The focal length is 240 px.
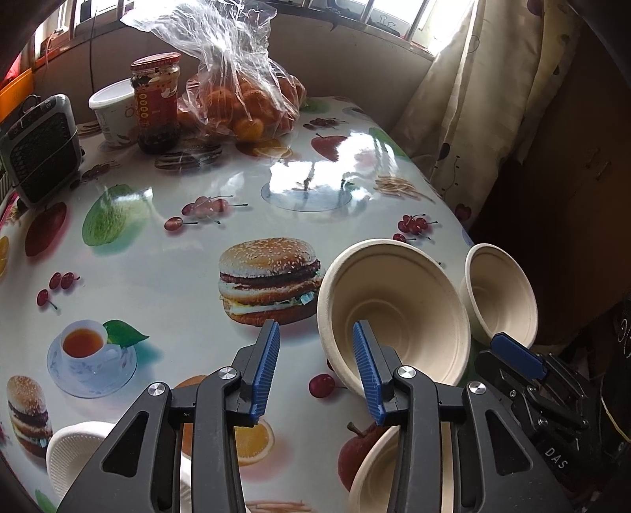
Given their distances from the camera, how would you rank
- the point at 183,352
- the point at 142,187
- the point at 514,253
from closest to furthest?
the point at 183,352
the point at 142,187
the point at 514,253

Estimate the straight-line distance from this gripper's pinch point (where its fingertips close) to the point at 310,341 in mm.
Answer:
58

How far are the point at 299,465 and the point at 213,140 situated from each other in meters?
0.37

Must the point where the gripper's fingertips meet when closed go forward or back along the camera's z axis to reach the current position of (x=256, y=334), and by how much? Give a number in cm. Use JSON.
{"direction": "forward", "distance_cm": 4.5}

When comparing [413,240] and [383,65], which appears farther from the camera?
[383,65]

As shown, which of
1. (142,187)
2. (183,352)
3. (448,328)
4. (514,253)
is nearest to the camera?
(183,352)

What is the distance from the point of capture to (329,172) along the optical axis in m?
0.30

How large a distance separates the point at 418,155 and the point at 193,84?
0.59 m

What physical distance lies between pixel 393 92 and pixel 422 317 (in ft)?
2.02

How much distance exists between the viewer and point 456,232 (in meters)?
0.30

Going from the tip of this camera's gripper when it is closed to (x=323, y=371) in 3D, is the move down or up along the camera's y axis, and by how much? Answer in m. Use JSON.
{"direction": "down", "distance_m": 0.047}

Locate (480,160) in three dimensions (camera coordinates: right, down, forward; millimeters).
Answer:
(351, -220, 385)

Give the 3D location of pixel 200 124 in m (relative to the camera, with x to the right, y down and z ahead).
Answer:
(-0.154, -0.191, 0.262)

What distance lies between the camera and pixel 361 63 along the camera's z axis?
0.43 meters

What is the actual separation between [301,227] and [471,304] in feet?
0.60

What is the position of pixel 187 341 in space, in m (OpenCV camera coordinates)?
(-0.094, 0.057, 0.157)

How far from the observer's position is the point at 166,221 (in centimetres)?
20.4

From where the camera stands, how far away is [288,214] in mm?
247

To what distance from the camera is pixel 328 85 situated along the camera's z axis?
1.529 feet

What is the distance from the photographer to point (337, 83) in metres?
0.47

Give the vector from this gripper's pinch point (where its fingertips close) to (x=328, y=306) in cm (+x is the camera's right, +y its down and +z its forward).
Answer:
(0.9, -0.9, 1.7)

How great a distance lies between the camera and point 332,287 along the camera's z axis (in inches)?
6.11

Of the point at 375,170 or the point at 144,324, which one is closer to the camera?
the point at 144,324

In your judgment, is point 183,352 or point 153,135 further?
point 153,135

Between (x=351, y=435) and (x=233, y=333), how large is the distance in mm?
121

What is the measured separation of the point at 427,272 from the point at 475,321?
7.1 cm

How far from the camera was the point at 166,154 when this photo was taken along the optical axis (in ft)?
0.83
